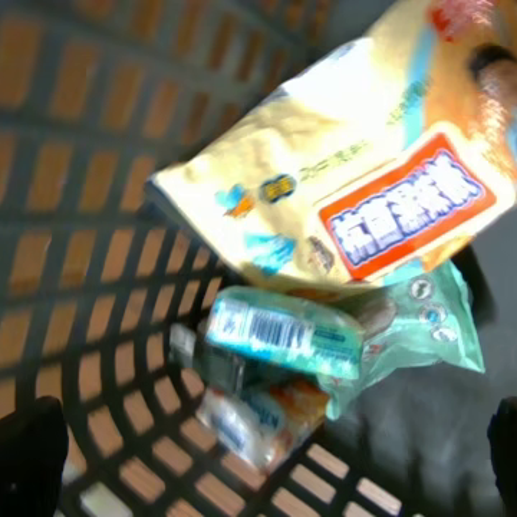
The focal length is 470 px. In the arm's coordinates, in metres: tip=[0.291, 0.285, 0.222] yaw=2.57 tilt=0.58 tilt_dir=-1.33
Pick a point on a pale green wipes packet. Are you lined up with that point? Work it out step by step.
Pale green wipes packet: pixel (411, 315)
Going straight down, the gripper lands at: (409, 304)
Error right in the image ≈ 0.001 m
Error up in the image ≈ -0.007 m
Image right, in the arm's axes = (cos(yaw), sin(yaw)) = (cos(2.57), sin(2.57)) = (-0.841, 0.541)
Image up, in the arm's axes = (-sin(yaw), cos(yaw)) = (-0.541, -0.841)
Move = error right × image right + error up × image up = 0.001 × (-0.841, 0.541) + (-0.007) × (-0.541, -0.841) = (0.003, 0.006) m
Target = tip + move = (0.291, 0.285) + (0.003, 0.006) = (0.294, 0.291) m
Length of the move = √(0.003² + 0.006²) = 0.007 m
Lined up (within 0.02 m)? 0.007 < 0.02, so yes
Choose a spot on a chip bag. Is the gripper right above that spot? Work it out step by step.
Chip bag: pixel (415, 135)
Going straight down, the gripper lands at: (409, 304)
Error right in the image ≈ 0.005 m
Error up in the image ≈ 0.083 m
Image right, in the arm's axes = (cos(yaw), sin(yaw)) = (cos(2.57), sin(2.57)) = (-0.841, 0.541)
Image up, in the arm's axes = (-sin(yaw), cos(yaw)) = (-0.541, -0.841)
Move = error right × image right + error up × image up = 0.005 × (-0.841, 0.541) + 0.083 × (-0.541, -0.841) = (-0.049, -0.067) m
Target = tip + move = (0.291, 0.285) + (-0.049, -0.067) = (0.242, 0.218) m
Length of the move = √((-0.049)² + (-0.067)²) = 0.083 m
Lined up (within 0.02 m)? 0.083 ≥ 0.02, so no
